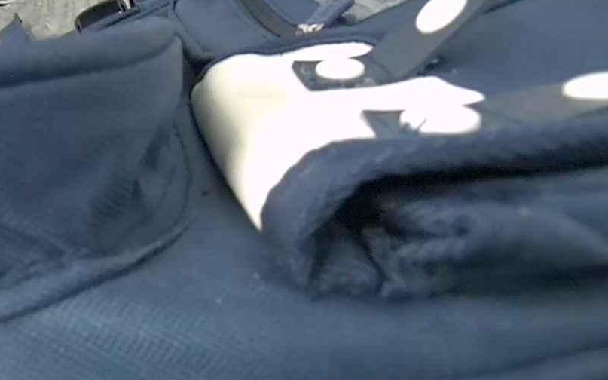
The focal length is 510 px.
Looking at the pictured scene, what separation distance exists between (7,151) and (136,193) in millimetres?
21

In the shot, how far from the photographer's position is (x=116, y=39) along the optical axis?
0.074 m

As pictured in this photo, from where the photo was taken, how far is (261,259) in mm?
85

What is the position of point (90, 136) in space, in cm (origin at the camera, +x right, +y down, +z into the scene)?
(-3.3, -0.8, 7.3)

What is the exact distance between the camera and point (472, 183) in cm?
7.7

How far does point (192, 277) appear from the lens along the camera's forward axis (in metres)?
0.078

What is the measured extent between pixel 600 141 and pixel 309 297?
0.144 ft

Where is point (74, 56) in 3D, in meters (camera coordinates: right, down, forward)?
(-0.032, -0.017, 0.068)

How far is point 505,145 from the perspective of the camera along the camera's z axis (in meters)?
0.076

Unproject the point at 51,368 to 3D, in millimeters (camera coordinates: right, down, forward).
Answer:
(-37, 24, 66)

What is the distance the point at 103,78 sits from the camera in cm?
7.2

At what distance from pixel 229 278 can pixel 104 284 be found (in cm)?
2.0

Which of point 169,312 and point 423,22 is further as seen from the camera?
point 423,22

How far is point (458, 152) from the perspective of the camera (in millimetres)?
75

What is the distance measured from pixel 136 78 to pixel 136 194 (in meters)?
0.017

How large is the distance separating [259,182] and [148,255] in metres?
0.023

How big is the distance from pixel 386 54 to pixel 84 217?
0.112 meters

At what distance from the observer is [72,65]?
6.8cm

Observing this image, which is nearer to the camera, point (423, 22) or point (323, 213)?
point (323, 213)

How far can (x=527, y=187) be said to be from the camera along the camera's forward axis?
0.077 metres
